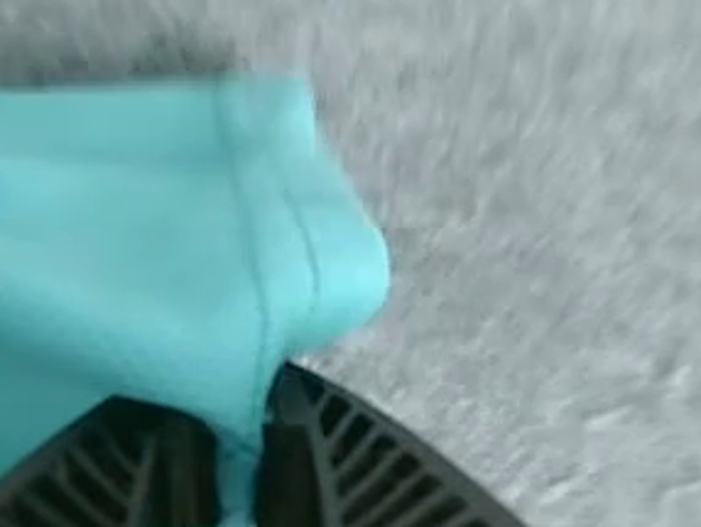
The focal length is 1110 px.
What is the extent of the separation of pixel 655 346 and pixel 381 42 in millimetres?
106

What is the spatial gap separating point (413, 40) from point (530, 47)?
3.2cm

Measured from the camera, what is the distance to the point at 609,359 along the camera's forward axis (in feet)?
0.906

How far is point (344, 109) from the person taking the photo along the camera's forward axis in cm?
29.2

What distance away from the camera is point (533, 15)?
299mm

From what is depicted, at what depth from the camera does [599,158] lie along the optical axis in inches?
11.39

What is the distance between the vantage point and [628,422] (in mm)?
273

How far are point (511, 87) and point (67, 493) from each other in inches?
8.33

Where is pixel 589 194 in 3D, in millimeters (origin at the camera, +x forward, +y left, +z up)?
(287, -62, 18)

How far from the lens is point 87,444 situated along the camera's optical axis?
0.116 metres

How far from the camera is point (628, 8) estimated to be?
0.300 meters

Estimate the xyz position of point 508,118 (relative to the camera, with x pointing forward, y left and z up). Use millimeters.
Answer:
(292, -42, 38)

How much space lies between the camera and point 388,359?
27.5cm

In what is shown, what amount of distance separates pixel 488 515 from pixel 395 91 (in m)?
0.202

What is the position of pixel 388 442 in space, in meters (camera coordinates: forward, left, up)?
(0.116, -0.004, -0.018)

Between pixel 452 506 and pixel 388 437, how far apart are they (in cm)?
1.3

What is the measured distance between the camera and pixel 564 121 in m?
0.292
